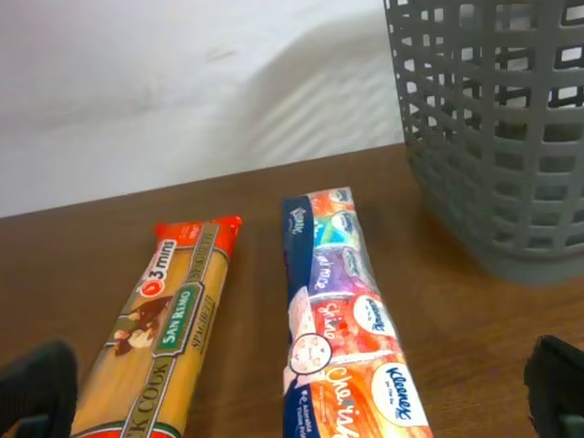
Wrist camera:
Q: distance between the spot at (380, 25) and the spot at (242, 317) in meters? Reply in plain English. ~0.425 m
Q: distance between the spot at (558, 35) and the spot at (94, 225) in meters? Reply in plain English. Looks like 0.549 m.
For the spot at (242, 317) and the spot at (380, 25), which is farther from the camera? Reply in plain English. It's the spot at (380, 25).
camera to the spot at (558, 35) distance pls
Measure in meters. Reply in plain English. It's roughly 0.195 m from the lens.
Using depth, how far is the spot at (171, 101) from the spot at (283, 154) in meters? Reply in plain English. Straight line: 0.173 m.
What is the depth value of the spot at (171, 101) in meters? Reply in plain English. Close to 0.565 m.
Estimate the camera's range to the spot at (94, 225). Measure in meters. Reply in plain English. Roughly 0.556 m.
